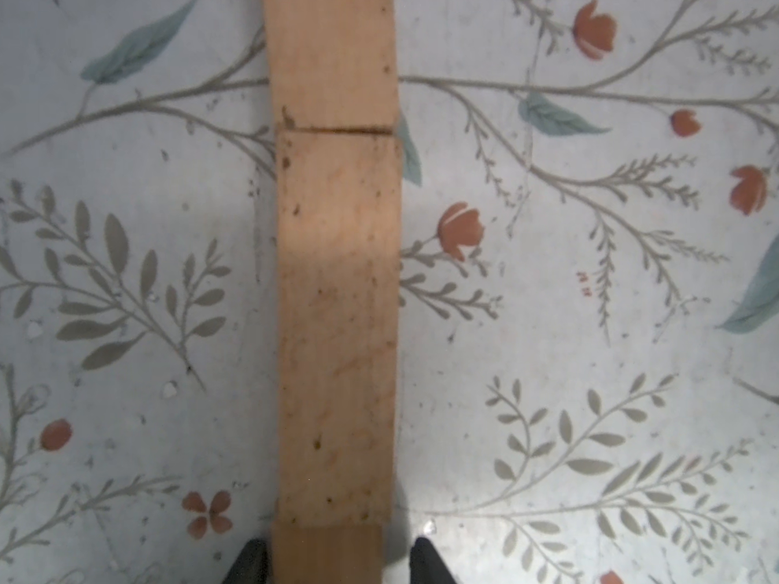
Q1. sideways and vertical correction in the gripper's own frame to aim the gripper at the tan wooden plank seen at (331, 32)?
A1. Go 0.1 cm to the left and 10.3 cm up.

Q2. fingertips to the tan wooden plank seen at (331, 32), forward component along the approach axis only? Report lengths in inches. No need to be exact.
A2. Approximately 1 inch.

